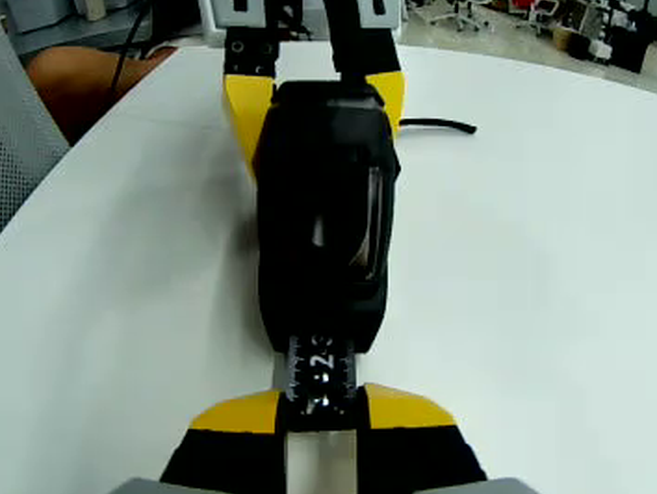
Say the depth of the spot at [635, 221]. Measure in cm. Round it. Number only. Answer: 22
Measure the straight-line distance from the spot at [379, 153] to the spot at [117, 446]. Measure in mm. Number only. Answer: 141
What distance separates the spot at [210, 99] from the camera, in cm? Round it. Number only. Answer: 33
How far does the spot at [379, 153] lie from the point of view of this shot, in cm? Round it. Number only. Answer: 12
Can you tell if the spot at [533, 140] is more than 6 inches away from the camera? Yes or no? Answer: Yes
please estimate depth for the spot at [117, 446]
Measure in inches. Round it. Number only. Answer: 5
